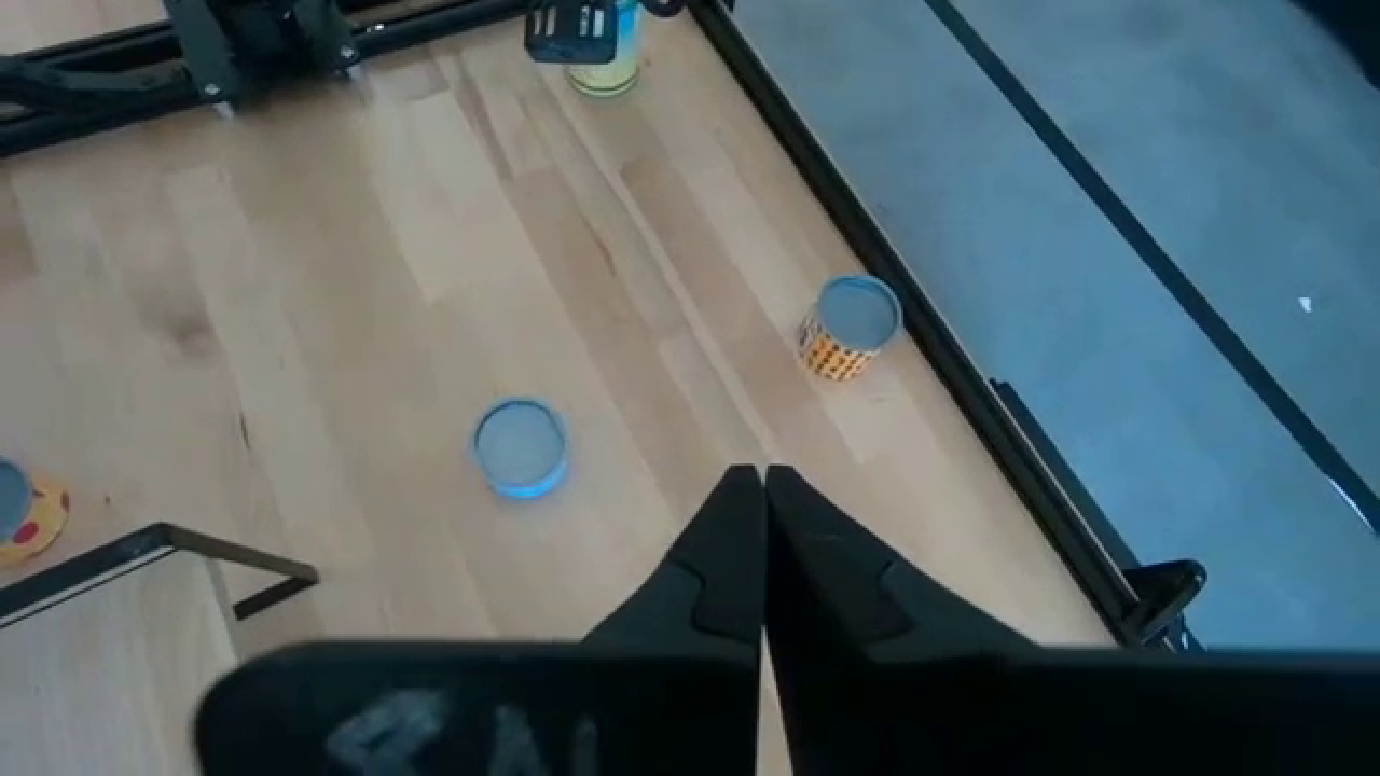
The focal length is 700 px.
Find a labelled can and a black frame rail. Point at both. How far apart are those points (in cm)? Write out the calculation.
Labelled can: at (850, 324), depth ≈ 51.3 cm
Black frame rail: at (141, 548), depth ≈ 28.5 cm
Offset across the image ≈ 36.0 cm
Depth offset = 51.3 − 28.5 = 22.8 cm
Total distance = √(offset across the image² + depth offset²) = √(36.0² + 22.8²) = 42.6 cm
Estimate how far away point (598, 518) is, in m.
0.492
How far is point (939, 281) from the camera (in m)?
1.570
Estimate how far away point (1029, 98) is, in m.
1.816
